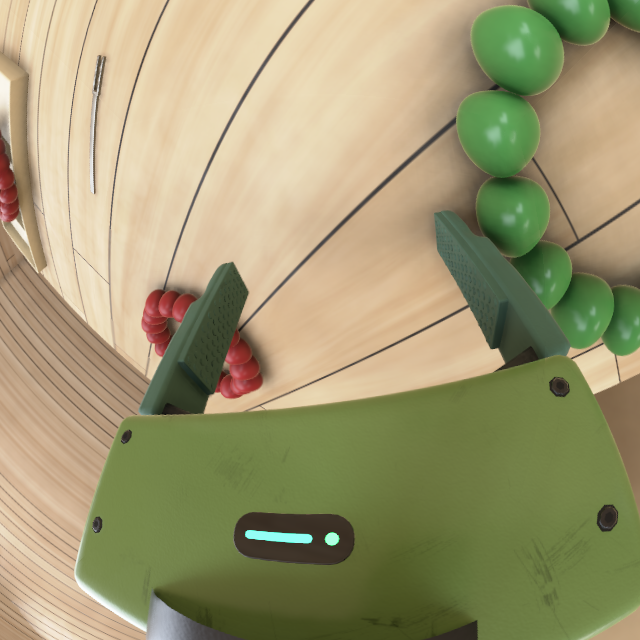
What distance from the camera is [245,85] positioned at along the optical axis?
114 millimetres

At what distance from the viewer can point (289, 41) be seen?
0.092 metres

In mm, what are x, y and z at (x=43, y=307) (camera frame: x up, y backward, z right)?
(58, -898, -1286)

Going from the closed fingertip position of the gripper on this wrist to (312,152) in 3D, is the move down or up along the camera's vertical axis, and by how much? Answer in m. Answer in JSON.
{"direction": "up", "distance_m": 0.054}

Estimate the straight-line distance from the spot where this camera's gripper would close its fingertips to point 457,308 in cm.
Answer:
8.8

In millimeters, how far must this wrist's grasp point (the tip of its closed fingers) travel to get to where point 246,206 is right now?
73

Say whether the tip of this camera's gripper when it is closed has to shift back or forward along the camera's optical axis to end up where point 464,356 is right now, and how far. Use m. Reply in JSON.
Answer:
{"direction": "forward", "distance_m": 0.051}

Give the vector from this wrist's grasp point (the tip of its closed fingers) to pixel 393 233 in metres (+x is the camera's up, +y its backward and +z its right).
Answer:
(0.014, -0.009, 0.034)

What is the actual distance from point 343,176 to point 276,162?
0.039 meters

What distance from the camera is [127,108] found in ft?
0.446

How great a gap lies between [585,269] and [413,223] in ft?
0.356

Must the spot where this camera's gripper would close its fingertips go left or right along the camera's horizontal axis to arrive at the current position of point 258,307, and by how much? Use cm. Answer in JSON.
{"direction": "left", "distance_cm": 5.8}

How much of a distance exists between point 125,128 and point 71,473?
50.68 inches

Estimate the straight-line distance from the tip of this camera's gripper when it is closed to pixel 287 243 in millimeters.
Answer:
50

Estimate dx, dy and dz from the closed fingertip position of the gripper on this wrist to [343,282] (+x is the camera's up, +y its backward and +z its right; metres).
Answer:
(-0.009, -0.045, 0.008)

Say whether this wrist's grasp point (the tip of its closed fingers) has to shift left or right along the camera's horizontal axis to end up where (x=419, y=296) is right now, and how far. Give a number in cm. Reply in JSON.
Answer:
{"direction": "right", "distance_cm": 5.5}

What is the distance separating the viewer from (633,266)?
94 mm

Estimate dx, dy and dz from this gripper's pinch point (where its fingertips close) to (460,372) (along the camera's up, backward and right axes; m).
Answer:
(-0.075, -0.063, 0.103)

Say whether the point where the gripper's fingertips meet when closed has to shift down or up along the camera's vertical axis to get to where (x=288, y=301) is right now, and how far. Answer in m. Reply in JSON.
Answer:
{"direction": "down", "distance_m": 0.019}

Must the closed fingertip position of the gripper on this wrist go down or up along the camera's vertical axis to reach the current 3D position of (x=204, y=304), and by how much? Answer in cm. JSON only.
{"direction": "down", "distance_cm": 2.7}
